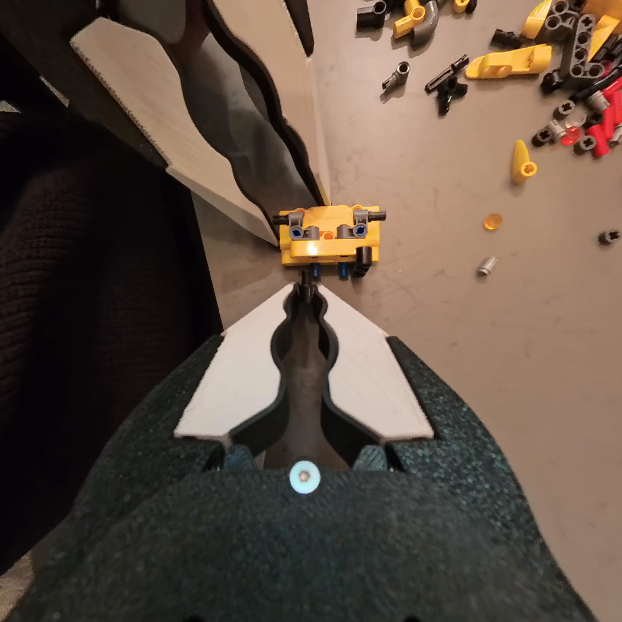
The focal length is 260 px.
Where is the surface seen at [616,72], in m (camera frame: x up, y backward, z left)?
(0.122, -0.133, -0.156)

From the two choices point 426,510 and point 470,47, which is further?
point 470,47

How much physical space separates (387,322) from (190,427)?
0.381 ft

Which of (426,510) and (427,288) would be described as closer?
(426,510)

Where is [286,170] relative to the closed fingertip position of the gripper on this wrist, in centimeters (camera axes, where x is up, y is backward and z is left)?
(7.1, -0.6, 1.5)

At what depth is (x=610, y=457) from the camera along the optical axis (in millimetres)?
137

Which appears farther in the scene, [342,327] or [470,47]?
[470,47]

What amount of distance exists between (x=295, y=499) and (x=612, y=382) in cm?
18.3

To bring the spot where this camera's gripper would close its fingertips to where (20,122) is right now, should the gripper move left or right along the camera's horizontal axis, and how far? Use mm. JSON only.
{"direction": "left", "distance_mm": 169}

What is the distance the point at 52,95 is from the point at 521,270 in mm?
309

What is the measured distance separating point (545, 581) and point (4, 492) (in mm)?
215

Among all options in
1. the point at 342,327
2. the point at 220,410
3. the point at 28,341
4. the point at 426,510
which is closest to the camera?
the point at 426,510

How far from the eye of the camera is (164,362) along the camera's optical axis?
0.558 ft

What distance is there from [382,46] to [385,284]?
0.457 ft

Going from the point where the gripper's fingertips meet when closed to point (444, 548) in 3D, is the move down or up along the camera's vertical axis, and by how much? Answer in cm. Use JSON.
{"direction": "down", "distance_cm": 5.4}

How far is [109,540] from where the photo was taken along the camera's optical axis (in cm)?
4.4

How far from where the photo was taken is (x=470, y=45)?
14.7 centimetres

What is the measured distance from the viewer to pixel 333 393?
7.4 centimetres

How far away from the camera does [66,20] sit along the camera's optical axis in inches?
3.15

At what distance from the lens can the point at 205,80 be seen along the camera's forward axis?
16.5 cm

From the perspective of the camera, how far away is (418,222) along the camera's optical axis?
150 millimetres

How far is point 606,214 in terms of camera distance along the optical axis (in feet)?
0.452

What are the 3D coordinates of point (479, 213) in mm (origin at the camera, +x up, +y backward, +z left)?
(55, -146, -94)

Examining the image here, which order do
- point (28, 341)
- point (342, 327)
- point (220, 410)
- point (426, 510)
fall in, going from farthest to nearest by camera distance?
point (28, 341) → point (342, 327) → point (220, 410) → point (426, 510)

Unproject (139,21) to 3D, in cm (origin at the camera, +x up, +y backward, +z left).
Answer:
(11.3, -10.1, 6.7)

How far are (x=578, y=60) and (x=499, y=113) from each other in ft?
0.126

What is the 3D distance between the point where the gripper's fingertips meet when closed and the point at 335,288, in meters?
0.015
